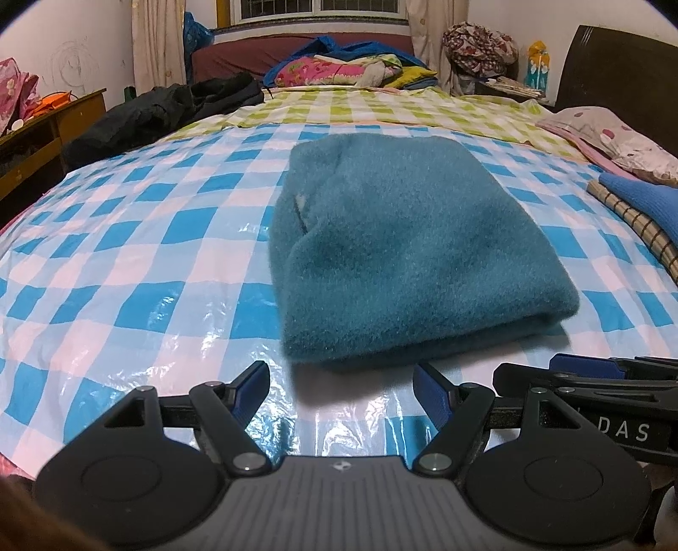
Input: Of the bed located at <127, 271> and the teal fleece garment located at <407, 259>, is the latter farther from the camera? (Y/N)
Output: N
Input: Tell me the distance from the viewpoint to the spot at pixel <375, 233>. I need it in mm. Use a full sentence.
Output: The z-distance from the camera to the spot at pixel <375, 233> is 214 millimeters.
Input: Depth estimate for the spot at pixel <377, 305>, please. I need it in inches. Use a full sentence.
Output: Along the camera's viewing axis, the spot at pixel <377, 305> is 7.2 inches out.
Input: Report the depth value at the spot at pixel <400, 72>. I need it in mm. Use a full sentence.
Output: The spot at pixel <400, 72> appears at a camera distance of 1521 millimeters.
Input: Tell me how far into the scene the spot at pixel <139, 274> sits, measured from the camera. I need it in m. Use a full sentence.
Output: In camera coordinates, the spot at pixel <139, 274> has a depth of 0.264 meters.
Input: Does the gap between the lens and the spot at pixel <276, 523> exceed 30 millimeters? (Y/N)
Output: Y
